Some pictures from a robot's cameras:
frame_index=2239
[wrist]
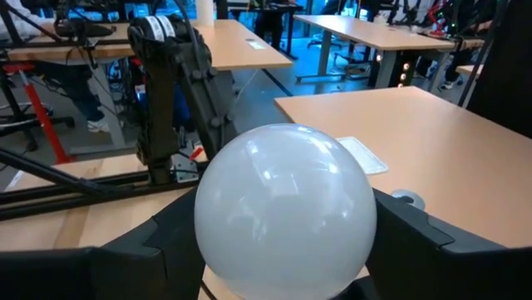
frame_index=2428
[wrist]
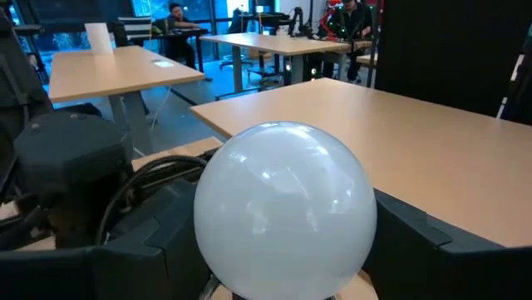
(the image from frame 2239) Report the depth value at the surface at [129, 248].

The depth of the surface at [129, 248] is 0.060 meters.

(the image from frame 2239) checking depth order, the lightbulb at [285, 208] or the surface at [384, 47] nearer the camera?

Measured from the camera, the closer of the lightbulb at [285, 208] and the surface at [384, 47] is the lightbulb at [285, 208].

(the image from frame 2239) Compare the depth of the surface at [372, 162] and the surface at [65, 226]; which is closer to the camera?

When the surface at [372, 162] and the surface at [65, 226] are compared by distance to the camera, the closer is the surface at [65, 226].

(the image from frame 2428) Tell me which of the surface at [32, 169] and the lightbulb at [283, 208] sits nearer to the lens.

Between the surface at [32, 169] and the lightbulb at [283, 208], the one that comes first in depth is the lightbulb at [283, 208].

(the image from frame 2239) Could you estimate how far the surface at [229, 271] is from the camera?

The z-distance from the camera to the surface at [229, 271] is 0.076 meters.

